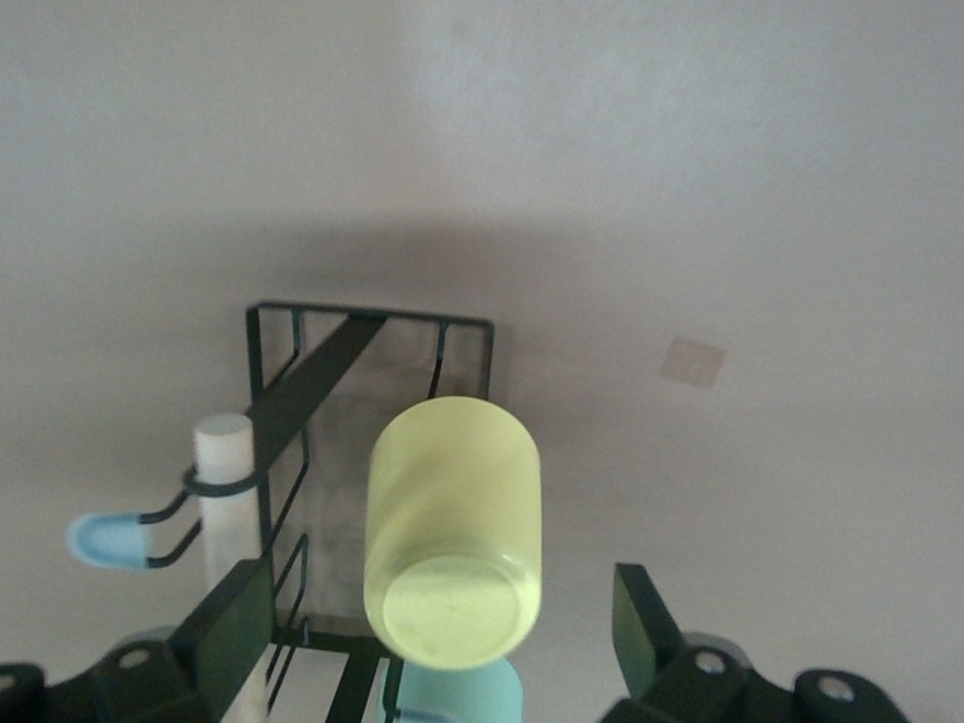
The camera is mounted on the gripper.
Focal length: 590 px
The holder has a depth from the camera of 30 cm.
Along the camera's viewing axis, the yellow cup is 20 cm out.
The longest side of the yellow cup is approximately 10 cm.
Edge to edge, the yellow cup spans 6 cm.
